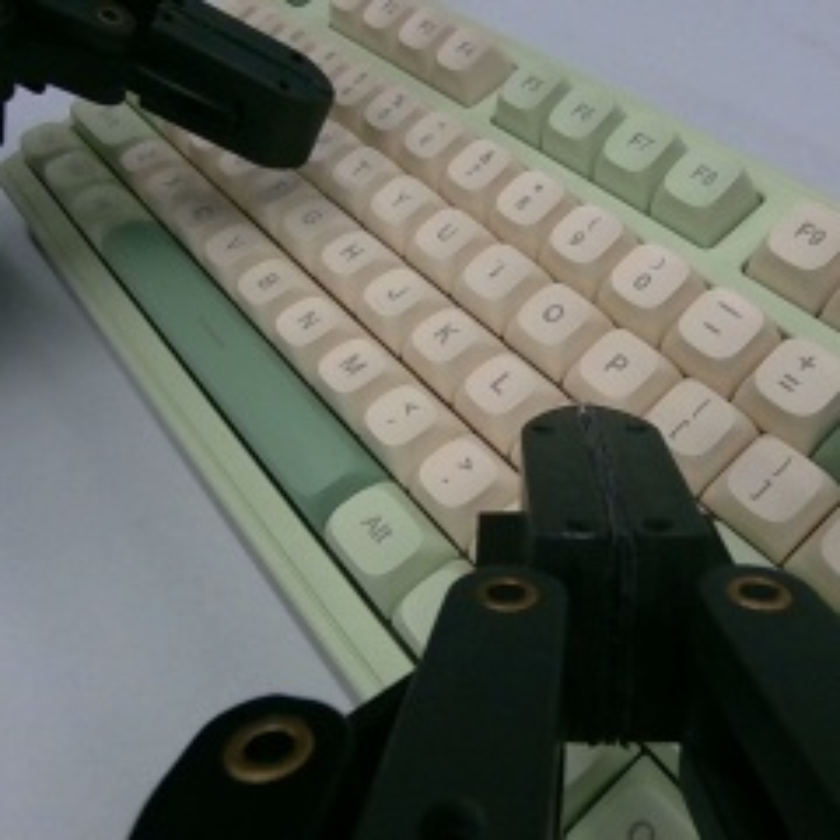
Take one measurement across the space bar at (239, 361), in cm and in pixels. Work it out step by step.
Actual size ≈ 1.7 cm
Endpoints: (205, 389), (265, 341)
Apparent size = √((265 − 205)² + (389 − 341)²) = 77 px
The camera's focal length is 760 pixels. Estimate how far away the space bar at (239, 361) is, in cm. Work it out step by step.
Depth = focal length × actual size / apparent size = 760 × 1.7 / 77 = 16.8 cm
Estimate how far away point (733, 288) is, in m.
0.16
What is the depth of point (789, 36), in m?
0.25
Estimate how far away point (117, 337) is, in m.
0.19
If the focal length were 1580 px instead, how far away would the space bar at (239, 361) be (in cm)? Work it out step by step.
Depth = focal length × actual size / apparent size = 1580 × 1.7 / 77 = 34.9 cm
